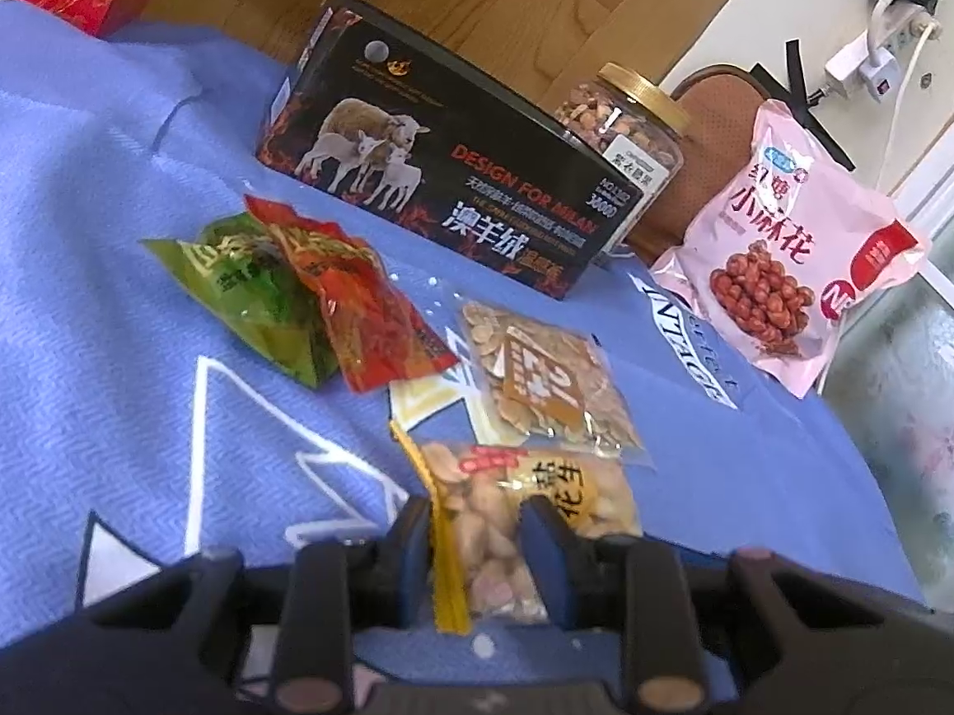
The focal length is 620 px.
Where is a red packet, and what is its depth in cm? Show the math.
Pixel: (381, 340)
Edges: (270, 201), (408, 378)
Size in pixels = sqrt((408 - 270)^2 + (378 - 201)^2) = 224 px
Actual size: about 7.5 cm
Distance = focal length * actual size / size in pixels = 620 * 7.5 / 224 = 20.8 cm
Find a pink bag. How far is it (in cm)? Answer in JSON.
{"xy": [792, 243], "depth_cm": 52.7}
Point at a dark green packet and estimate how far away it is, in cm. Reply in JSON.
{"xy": [234, 269], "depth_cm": 16.8}
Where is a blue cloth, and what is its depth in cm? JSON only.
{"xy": [14, 370], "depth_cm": 11.0}
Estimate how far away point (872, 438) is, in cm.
66.1
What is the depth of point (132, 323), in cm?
14.5
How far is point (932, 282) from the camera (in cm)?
62.5
